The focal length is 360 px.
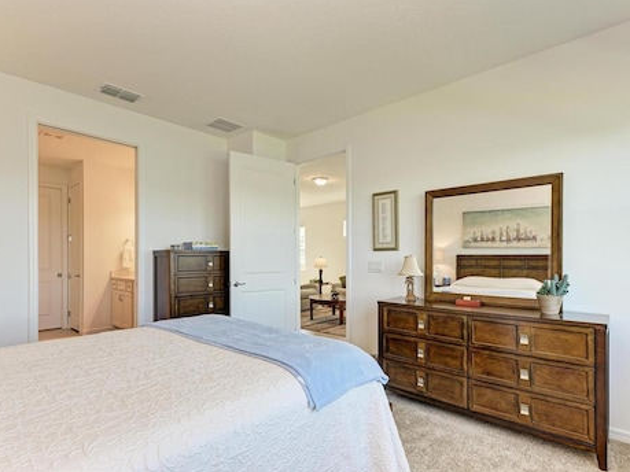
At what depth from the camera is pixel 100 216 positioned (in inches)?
217

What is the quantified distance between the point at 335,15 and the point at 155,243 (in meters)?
2.79

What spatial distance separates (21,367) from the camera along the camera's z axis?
4.94 ft

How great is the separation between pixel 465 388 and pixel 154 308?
3081 mm

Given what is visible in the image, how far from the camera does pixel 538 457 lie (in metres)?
2.02

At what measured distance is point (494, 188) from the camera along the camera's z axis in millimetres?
2787

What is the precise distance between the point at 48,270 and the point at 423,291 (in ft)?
17.8

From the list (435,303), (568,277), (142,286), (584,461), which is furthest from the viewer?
(142,286)

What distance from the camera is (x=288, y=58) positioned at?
2.74 meters

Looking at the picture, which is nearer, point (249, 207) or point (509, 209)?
point (509, 209)

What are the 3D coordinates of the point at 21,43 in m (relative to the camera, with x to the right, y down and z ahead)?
(-1.99, -1.30, 2.58)

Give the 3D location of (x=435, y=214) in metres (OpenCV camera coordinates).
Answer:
(1.06, -0.18, 3.13)

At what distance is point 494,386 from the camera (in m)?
2.33

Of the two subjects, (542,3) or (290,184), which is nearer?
(542,3)

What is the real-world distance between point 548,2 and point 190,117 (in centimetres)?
315

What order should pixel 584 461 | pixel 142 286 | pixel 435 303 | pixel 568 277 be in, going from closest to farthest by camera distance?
1. pixel 584 461
2. pixel 568 277
3. pixel 435 303
4. pixel 142 286

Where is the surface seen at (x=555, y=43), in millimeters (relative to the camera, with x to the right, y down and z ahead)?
(1684, -1341, 2552)

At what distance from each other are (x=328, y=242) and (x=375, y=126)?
18.4 ft

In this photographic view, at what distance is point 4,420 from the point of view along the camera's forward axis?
3.37 ft

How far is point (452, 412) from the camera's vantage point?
2.59m

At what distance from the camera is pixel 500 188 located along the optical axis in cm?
276

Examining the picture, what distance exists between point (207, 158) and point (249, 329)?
290cm

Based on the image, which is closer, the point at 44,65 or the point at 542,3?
the point at 542,3
